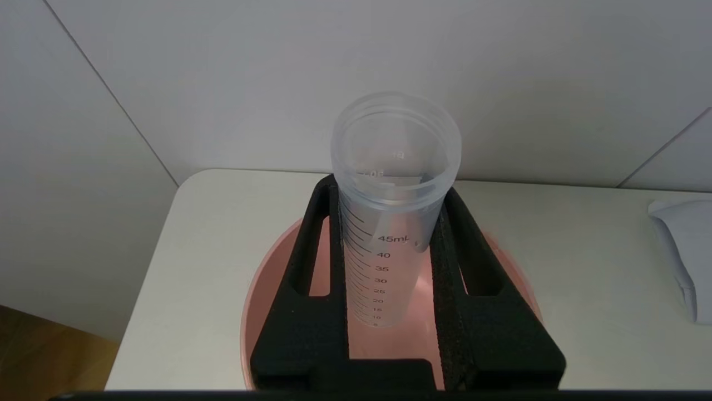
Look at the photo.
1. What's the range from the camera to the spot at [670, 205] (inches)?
Approximately 11.8 in.
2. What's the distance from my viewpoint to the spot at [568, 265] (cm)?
It's 27.3 cm away.
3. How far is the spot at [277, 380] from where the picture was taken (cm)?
The depth is 6.4 cm.
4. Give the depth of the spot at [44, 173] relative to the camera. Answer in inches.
Around 11.8 in.
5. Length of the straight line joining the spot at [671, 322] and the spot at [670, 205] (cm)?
Around 10.4 cm, point to point.
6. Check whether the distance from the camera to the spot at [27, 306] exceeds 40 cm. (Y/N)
Y
